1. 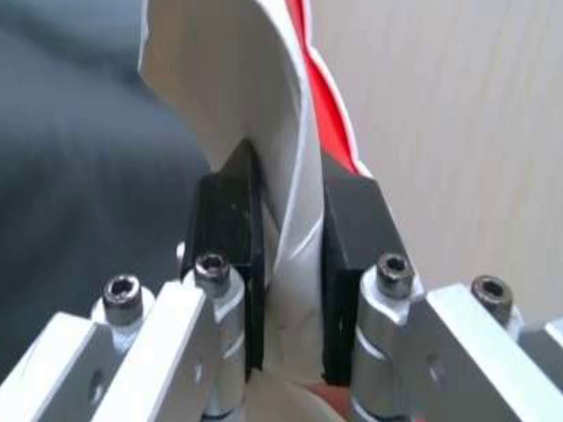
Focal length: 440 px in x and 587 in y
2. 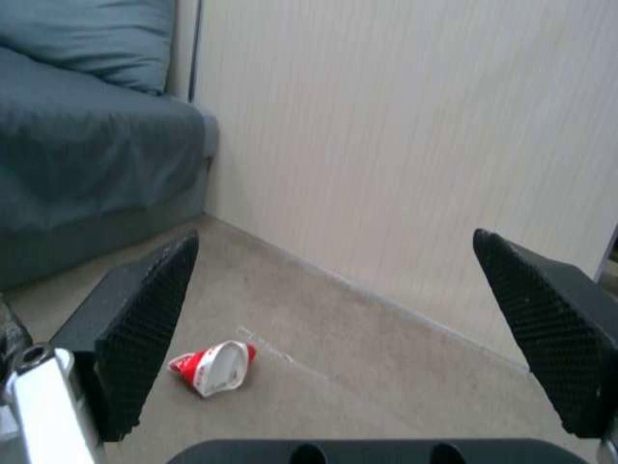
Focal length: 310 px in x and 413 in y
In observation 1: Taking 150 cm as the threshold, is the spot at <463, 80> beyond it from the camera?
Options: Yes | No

No

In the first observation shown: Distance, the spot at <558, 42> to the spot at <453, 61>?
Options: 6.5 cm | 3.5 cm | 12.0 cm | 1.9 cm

12.0 cm

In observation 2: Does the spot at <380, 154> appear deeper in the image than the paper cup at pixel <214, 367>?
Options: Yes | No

Yes

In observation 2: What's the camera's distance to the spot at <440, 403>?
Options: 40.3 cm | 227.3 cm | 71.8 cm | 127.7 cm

71.8 cm

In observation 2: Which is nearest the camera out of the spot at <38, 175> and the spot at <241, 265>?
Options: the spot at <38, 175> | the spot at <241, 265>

the spot at <38, 175>

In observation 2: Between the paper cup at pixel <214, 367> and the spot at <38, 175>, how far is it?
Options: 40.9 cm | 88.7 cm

40.9 cm

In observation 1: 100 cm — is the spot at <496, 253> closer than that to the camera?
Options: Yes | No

Yes

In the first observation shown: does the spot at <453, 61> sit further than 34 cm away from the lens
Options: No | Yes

Yes

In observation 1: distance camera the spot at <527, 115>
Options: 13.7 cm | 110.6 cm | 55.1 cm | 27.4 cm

55.1 cm

